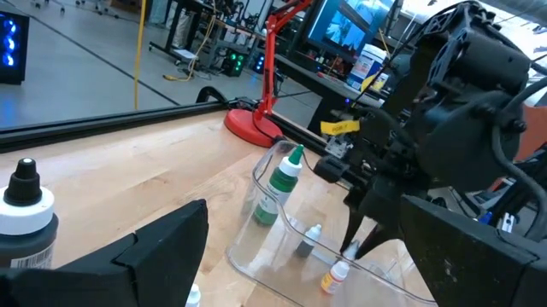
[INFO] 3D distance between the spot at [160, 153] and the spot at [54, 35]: 143.5 in
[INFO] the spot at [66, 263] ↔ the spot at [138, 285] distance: 8.7 in
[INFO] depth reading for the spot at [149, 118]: 18.8 in
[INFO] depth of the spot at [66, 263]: 8.8 in
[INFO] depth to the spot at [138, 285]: 2.4 in
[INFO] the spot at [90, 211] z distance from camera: 10.8 in
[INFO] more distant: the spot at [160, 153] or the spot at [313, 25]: the spot at [313, 25]
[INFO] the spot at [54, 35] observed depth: 117.3 in
